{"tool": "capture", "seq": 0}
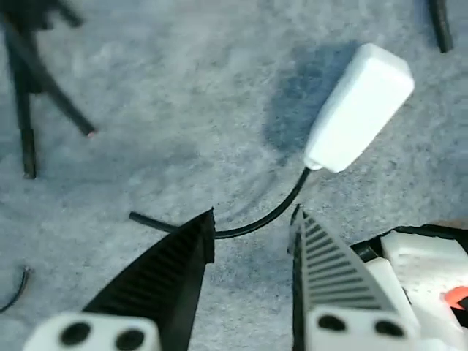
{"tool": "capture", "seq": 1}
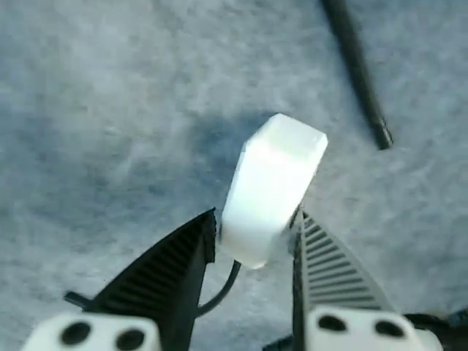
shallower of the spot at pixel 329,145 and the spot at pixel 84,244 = The spot at pixel 329,145
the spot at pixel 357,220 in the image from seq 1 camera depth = 16.3cm
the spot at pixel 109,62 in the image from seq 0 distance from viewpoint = 18.2cm
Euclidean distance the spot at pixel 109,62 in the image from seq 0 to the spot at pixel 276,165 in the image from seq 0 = 11.9cm
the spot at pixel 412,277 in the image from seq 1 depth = 18.1cm
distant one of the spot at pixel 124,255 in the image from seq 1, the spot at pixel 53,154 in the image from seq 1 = The spot at pixel 124,255 in the image from seq 1
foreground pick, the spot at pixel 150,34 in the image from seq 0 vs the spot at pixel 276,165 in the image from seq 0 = The spot at pixel 150,34 in the image from seq 0
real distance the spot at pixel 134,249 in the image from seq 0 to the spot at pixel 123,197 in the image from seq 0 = 4.5cm
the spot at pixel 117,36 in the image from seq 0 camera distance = 17.6cm
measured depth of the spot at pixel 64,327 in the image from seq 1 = 7.3cm
